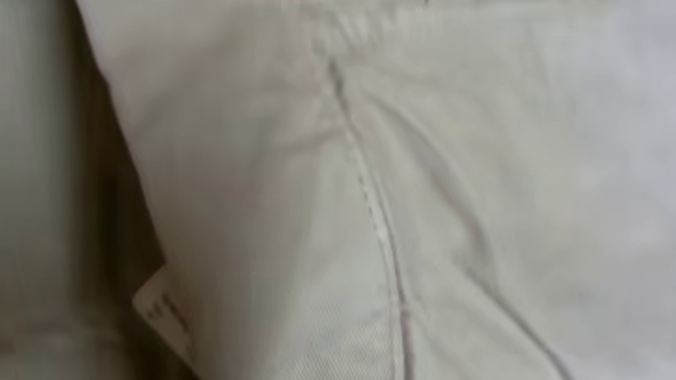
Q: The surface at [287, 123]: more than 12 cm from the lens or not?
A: yes
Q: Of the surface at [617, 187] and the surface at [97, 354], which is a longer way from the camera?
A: surface at [617, 187]
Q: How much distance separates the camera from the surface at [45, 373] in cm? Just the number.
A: 13.0
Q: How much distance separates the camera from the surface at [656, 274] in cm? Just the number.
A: 19.1
